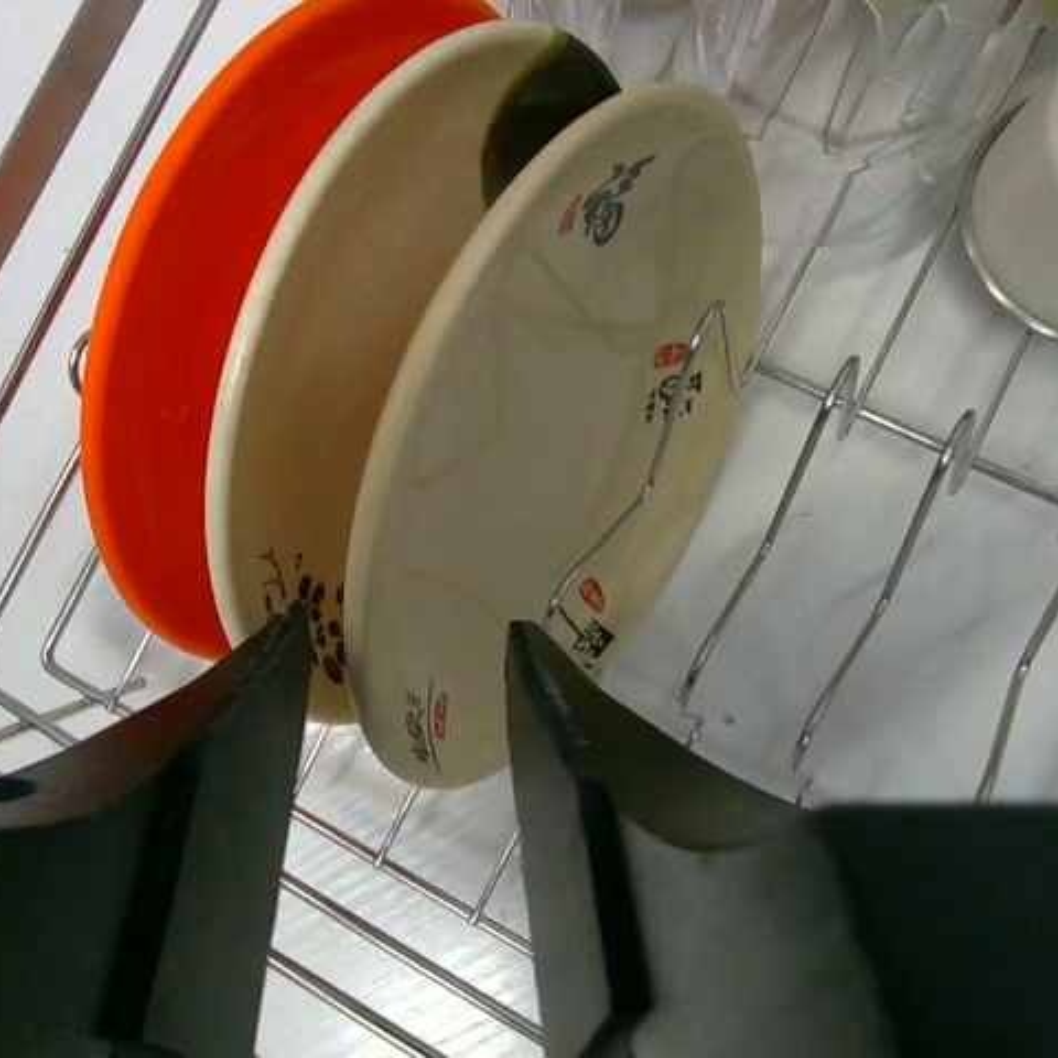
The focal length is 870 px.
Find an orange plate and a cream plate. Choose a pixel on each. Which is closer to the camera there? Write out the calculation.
Orange plate: at (219, 186), depth ≈ 13.5 cm
Cream plate: at (519, 428), depth ≈ 17.8 cm
Depths: 13.5 < 17.8
Closer: orange plate
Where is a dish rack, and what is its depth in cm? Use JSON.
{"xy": [402, 924], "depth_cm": 25.9}
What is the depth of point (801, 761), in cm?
24.6
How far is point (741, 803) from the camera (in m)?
0.075
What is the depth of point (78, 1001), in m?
0.063
